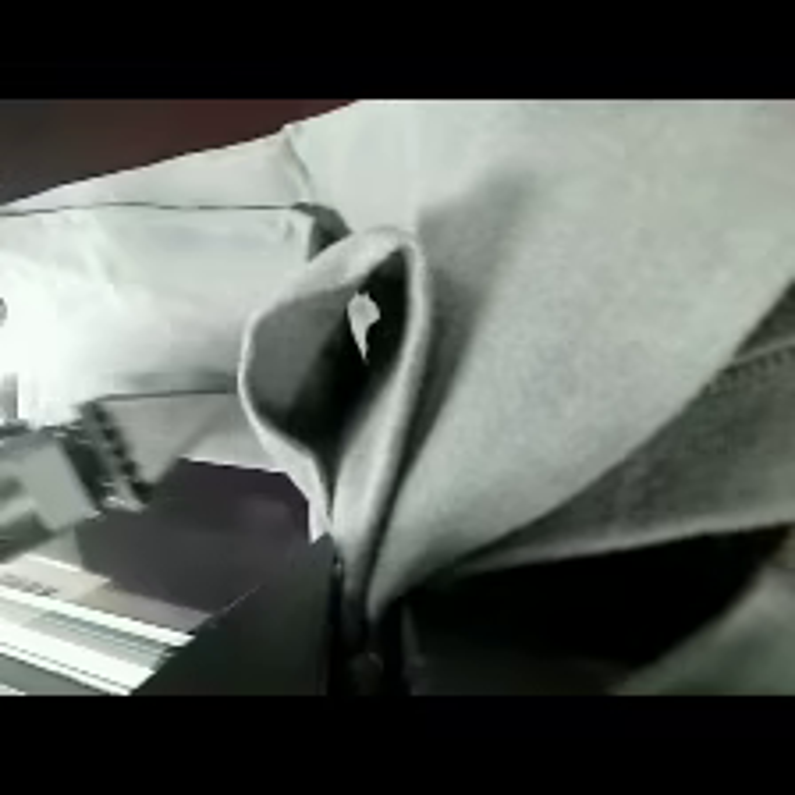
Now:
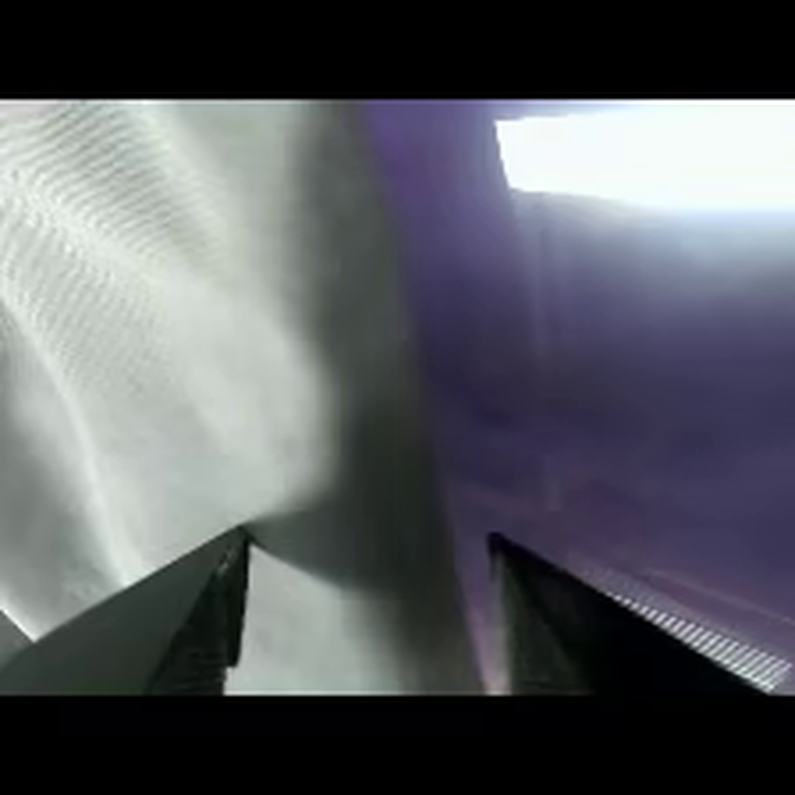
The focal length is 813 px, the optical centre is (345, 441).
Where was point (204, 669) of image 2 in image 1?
on the gripper
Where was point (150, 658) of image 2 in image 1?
on the gripper
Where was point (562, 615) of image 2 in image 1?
on the gripper
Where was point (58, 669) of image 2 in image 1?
on the gripper
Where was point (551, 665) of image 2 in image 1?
on the gripper
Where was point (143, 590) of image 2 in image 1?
on the gripper
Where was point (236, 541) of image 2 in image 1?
on the gripper
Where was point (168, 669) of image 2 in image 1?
on the gripper
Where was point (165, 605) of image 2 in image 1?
on the gripper
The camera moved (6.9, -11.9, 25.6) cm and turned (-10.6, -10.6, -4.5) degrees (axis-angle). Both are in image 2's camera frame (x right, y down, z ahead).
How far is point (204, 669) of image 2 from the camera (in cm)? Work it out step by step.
Match in image 1: it moves with the camera, so can't triangulate
Estimated depth ≈ 13.6 cm
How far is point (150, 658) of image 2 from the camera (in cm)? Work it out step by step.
Match in image 1: it moves with the camera, so can't triangulate
Estimated depth ≈ 11.1 cm
